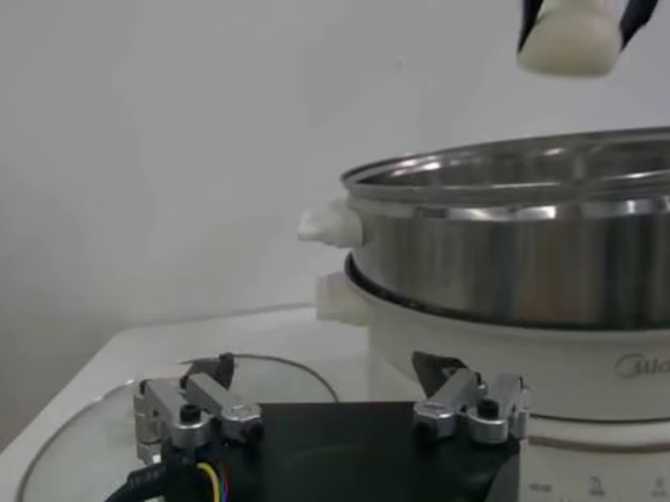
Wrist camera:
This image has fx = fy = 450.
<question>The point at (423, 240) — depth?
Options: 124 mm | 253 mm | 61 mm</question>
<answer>253 mm</answer>
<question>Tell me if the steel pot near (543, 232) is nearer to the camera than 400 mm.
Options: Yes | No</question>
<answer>Yes</answer>
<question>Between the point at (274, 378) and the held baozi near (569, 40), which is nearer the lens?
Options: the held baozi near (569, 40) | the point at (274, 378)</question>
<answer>the held baozi near (569, 40)</answer>
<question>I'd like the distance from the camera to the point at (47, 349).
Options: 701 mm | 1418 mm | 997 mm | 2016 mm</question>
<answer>701 mm</answer>
